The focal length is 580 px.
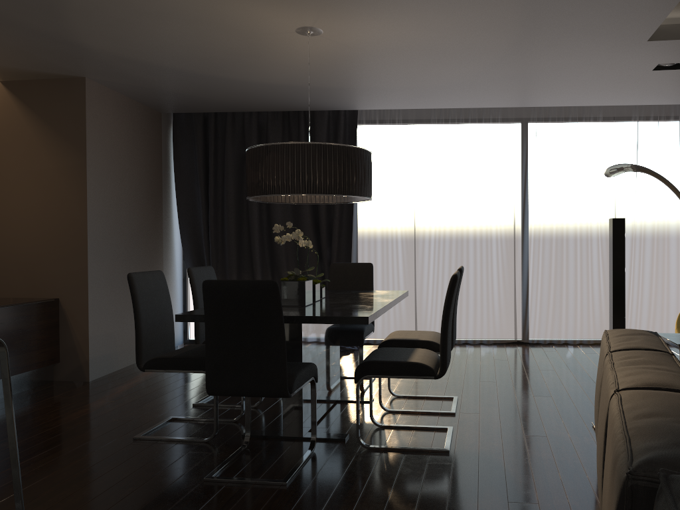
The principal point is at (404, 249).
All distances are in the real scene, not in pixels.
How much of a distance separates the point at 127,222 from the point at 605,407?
4800 millimetres

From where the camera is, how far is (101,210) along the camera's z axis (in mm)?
4996

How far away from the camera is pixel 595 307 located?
252 inches

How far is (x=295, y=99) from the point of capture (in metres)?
5.56

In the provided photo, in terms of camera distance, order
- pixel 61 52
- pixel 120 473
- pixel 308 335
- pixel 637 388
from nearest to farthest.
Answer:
1. pixel 637 388
2. pixel 120 473
3. pixel 308 335
4. pixel 61 52

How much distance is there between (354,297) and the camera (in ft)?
13.0

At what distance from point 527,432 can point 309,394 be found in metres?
1.32

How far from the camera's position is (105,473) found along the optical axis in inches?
114

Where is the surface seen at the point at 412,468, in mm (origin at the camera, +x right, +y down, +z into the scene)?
(41, 1100, 2929)

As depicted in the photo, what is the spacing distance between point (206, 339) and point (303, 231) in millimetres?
3588

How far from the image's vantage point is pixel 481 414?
3.83 metres

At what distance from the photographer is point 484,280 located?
645 centimetres

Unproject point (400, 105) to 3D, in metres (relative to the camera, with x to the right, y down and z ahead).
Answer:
(-0.04, -1.43, 5.82)

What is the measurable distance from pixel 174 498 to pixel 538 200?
484cm

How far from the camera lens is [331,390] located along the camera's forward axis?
13.1ft

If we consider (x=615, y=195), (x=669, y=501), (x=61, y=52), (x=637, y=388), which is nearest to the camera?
(x=669, y=501)

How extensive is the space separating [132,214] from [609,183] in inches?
193

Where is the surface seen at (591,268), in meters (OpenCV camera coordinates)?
(2.06, 0.21, 6.43)

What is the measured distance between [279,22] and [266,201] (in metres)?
1.15

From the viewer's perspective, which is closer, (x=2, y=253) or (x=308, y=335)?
(x=308, y=335)

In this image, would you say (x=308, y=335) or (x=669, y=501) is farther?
(x=308, y=335)

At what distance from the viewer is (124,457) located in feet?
10.2
